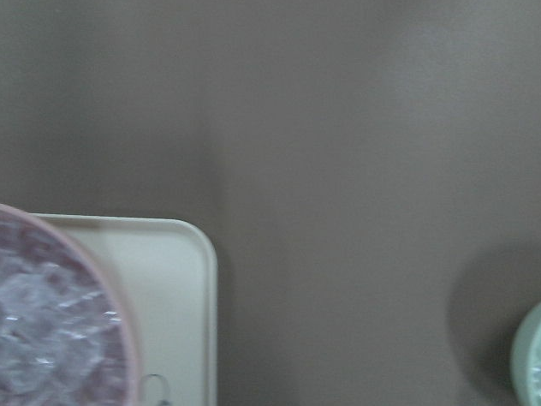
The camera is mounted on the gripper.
**I'm checking: point 2,55 further than 0.8 metres from the camera?**
no

**Are the camera and point 233,139 separated by more than 0.5 metres?**
no

**Give the depth of point 128,141 relative to the camera. (in meters) Just the number.**
0.351

**Checking: how far is point 360,301 from my camera right now? (in meters) Just the number.**
0.329

**How far is point 303,307 from me, looking through this camera? (in meters) Just the number.**
0.330

**distance point 128,141 and point 303,307
(in meters) Just the number.**
0.208

**Estimate how far point 360,301 lies from point 2,55 in the physical scene. (in meters) Just the number.**
0.388

